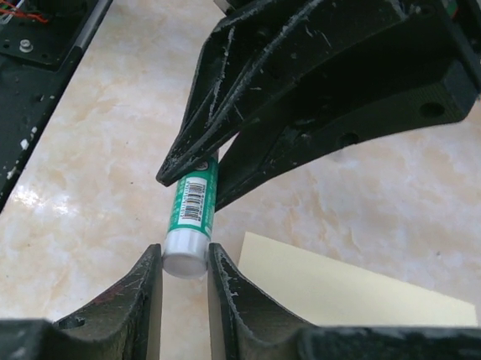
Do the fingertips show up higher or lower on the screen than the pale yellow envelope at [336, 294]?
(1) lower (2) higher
(2) higher
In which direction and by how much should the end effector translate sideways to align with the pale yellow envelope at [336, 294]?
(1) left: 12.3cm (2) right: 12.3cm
(2) right: 12.3cm
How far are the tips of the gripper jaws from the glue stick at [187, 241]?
0.8cm
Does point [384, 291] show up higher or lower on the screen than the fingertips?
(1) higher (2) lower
(2) lower
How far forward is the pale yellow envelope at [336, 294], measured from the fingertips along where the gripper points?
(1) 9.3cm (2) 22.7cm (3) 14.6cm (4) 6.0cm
(4) 6.0cm
